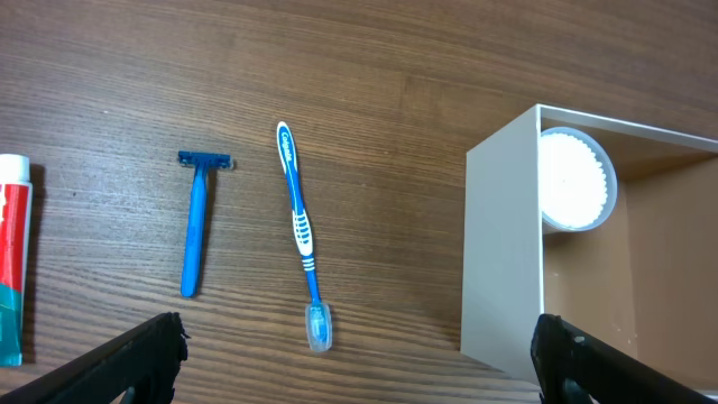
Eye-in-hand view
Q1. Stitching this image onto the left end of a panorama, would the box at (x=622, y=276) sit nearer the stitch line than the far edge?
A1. yes

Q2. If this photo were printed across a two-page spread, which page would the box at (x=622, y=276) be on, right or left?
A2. right

